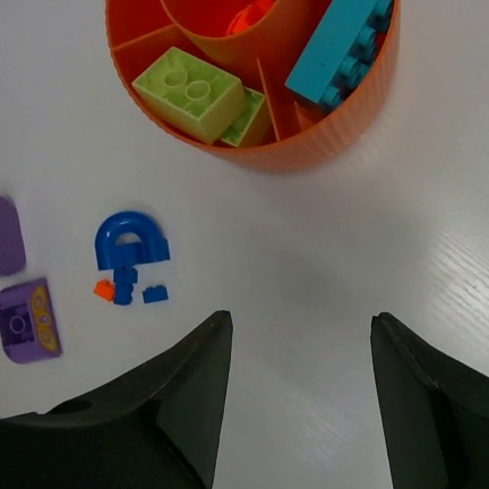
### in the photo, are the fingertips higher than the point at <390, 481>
yes

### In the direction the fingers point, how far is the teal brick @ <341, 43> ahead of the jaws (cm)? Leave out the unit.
12.7

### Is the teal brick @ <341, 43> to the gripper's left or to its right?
right

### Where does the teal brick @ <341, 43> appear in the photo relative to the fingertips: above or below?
above

